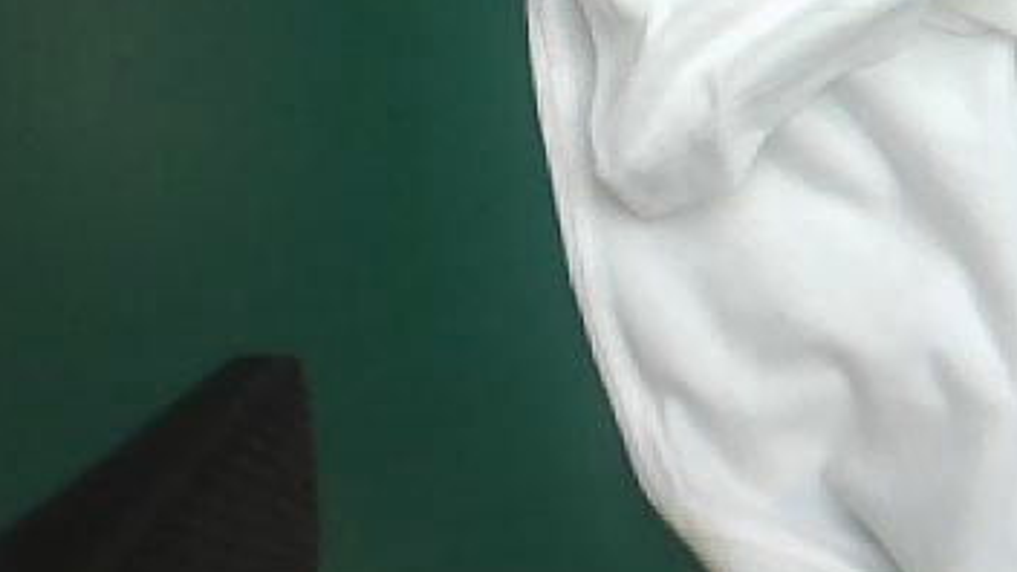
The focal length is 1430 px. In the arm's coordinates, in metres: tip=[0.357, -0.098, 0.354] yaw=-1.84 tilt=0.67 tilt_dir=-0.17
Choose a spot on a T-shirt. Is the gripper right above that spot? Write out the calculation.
T-shirt: pixel (943, 125)
Spot straight below the gripper: (792, 504)
Error right in the image ≈ 0.044 m
Error up in the image ≈ 0.092 m
Image right, in the arm's axes = (cos(yaw), sin(yaw)) = (cos(-1.84), sin(-1.84)) = (-0.266, -0.964)
Image up, in the arm's axes = (-sin(yaw), cos(yaw)) = (0.964, -0.266)
Move = error right × image right + error up × image up = 0.044 × (-0.266, -0.964) + 0.092 × (0.964, -0.266) = (0.077, -0.067) m
Goal = tip + move = (0.357, -0.098) + (0.077, -0.067) = (0.434, -0.165) m
Length of the move = √(0.077² + (-0.067)²) = 0.102 m
Lined up (within 0.02 m)? 0.102 ≥ 0.02, so no
